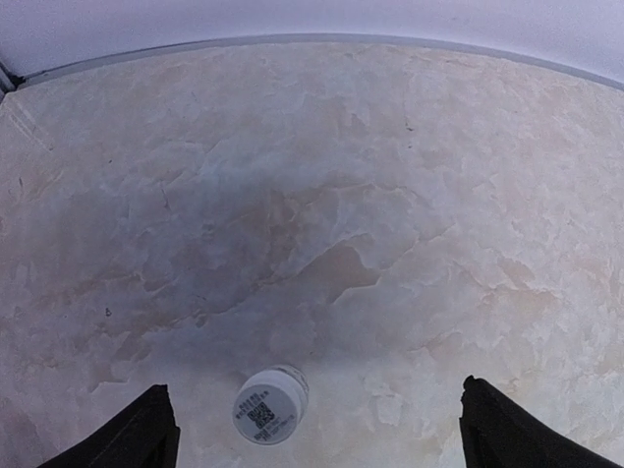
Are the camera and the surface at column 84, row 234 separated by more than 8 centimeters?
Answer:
Yes
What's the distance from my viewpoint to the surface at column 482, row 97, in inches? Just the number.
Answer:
9.5
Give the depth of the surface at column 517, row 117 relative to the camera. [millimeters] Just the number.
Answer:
236
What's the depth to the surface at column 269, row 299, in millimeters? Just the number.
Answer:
182
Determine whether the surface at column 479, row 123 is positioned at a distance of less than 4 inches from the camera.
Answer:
No
